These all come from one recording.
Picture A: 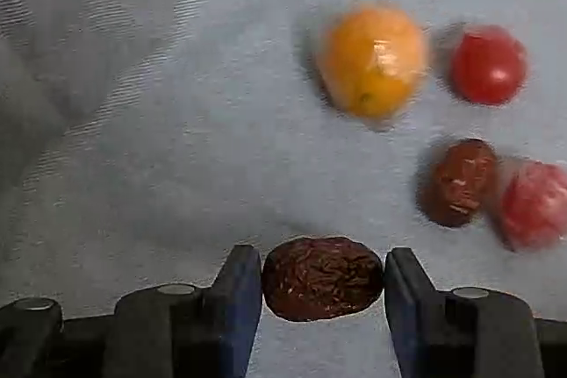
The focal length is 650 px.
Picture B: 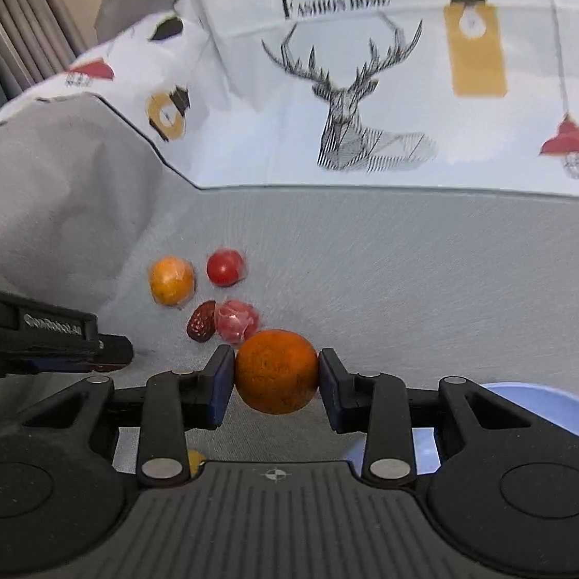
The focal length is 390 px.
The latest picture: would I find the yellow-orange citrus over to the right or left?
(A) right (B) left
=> (B)
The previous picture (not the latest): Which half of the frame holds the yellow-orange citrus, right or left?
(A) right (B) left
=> (A)
